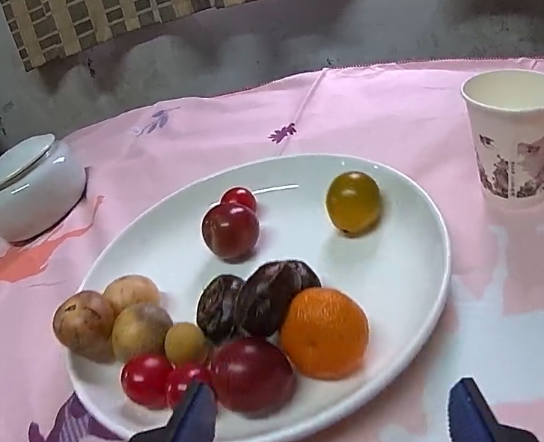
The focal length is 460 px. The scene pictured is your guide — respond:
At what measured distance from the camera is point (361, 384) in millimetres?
213

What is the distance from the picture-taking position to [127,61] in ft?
3.695

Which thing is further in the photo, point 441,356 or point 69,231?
point 69,231

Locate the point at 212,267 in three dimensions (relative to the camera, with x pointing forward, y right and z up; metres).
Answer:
(0.336, -0.044, -0.034)

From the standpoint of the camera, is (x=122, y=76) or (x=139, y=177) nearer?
(x=139, y=177)

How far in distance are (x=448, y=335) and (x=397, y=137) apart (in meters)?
0.215

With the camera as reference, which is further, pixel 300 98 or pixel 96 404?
pixel 300 98

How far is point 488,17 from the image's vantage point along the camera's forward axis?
821 mm

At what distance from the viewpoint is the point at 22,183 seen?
461 mm

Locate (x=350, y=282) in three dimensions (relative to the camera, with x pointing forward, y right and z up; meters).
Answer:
(0.284, 0.049, -0.038)

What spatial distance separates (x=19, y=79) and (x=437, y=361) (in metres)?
1.471

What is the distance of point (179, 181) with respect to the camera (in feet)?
1.509

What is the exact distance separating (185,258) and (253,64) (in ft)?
2.637

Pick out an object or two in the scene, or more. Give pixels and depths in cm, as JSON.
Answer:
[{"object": "white oval plate", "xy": [401, 307], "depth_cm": 24.9}, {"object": "white patterned paper cup", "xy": [513, 138], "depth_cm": 25.9}, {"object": "small tan longan", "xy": [185, 343], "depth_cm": 25.0}, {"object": "yellow-green round fruit", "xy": [354, 202], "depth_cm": 30.3}, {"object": "orange mandarin", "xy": [324, 332], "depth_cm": 21.4}, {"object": "small red cherry tomato", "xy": [238, 197], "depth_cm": 35.7}]

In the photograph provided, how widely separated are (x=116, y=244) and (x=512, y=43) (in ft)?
2.907

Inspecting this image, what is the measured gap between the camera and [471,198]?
315mm

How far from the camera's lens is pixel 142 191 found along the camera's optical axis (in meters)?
0.469

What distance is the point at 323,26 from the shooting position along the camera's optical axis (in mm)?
949
